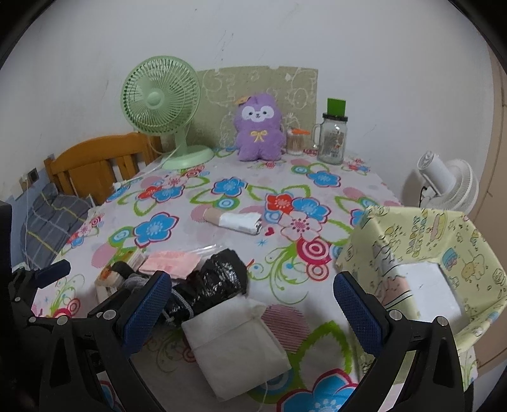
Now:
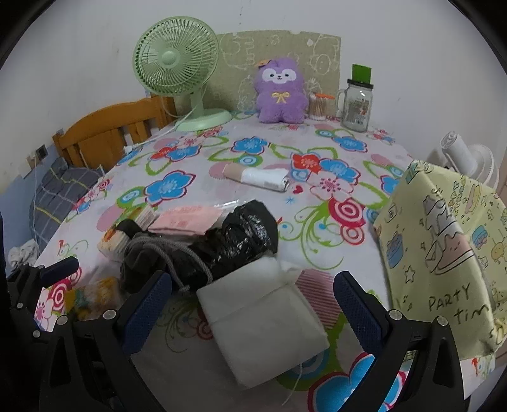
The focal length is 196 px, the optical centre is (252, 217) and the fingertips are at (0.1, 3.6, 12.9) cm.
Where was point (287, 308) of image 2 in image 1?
[253, 337]
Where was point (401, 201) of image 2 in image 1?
[357, 243]
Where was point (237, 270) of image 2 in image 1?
[214, 306]
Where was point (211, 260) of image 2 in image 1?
[192, 299]
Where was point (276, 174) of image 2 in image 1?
[250, 219]
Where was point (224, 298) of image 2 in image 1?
[203, 328]
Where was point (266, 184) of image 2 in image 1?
[240, 228]
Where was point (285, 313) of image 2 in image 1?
[251, 341]
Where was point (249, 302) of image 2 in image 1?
[223, 333]
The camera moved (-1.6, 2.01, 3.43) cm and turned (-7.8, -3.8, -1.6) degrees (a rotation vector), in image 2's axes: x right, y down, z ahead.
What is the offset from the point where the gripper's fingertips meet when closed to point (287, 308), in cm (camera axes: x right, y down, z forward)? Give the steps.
In image 1: (253, 337)
Lens distortion: too large to triangulate
Estimated depth ≈ 12.3 cm
Right of the camera ≈ 2.4 cm
Down from the camera ≈ 6.3 cm
Offset = (right, down, depth) - fingertips = (2.4, 6.3, 12.3) - (0.1, 3.6, 12.9) = (2.3, 2.7, -0.6) cm
Between the fingers? no
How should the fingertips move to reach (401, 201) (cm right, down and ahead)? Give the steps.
In image 1: (357, 243)
Lens distortion: too large to triangulate
Estimated depth ≈ 13.4 cm
Right of the camera ≈ 13.1 cm
Down from the camera ≈ -1.4 cm
Offset = (right, down, depth) - fingertips = (13.1, -1.4, 13.4) - (0.1, 3.6, 12.9) = (13.0, -5.0, 0.5) cm
Between the fingers? no
